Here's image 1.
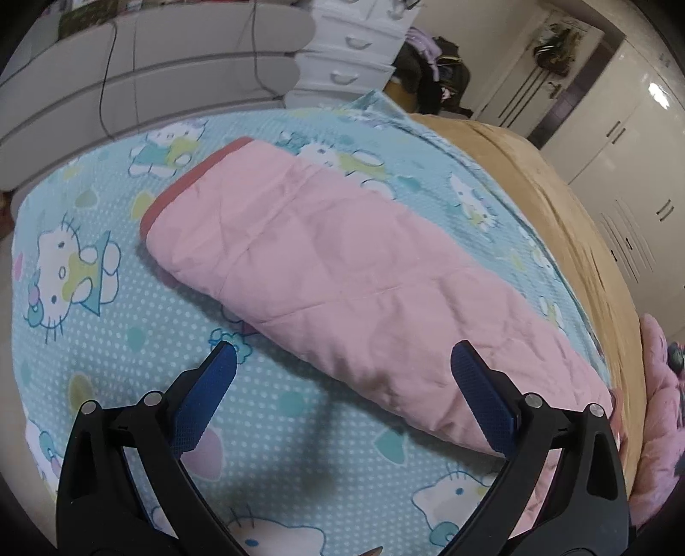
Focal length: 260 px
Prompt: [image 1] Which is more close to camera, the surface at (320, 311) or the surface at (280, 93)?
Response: That's the surface at (320, 311).

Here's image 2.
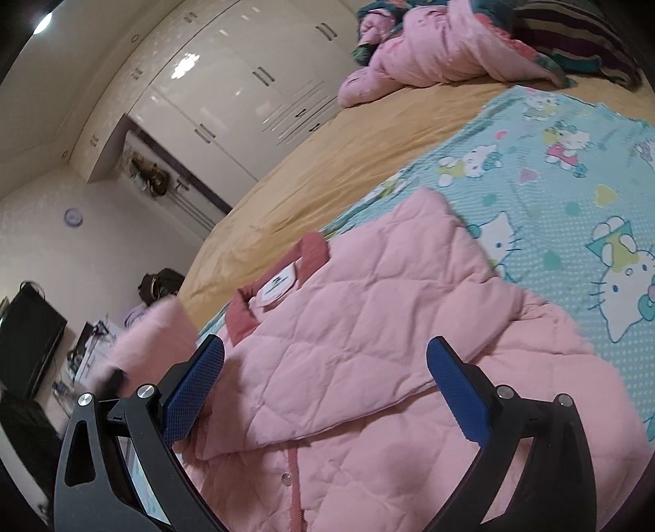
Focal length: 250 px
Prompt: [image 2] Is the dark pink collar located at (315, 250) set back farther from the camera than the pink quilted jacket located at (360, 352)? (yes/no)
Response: yes

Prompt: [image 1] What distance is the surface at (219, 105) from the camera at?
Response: 670 millimetres from the camera.

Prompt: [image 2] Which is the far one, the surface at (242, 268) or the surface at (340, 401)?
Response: The farther one is the surface at (242, 268).

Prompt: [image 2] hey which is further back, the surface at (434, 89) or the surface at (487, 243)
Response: The farther one is the surface at (434, 89).

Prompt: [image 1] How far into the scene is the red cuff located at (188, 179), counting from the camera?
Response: That's 158 millimetres.

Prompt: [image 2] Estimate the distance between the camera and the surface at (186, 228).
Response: Depth: 3035 millimetres.

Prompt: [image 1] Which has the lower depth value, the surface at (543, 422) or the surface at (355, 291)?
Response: The surface at (543, 422) sits closer.

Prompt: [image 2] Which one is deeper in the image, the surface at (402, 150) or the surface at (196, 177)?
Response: The surface at (196, 177) is further away.

